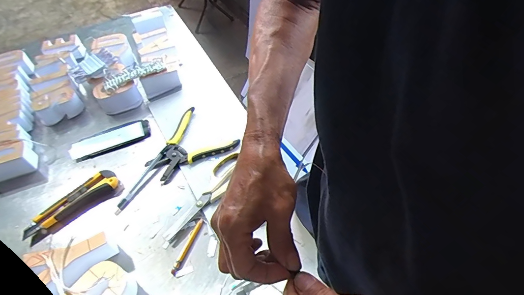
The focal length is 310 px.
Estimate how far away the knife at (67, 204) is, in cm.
52.0
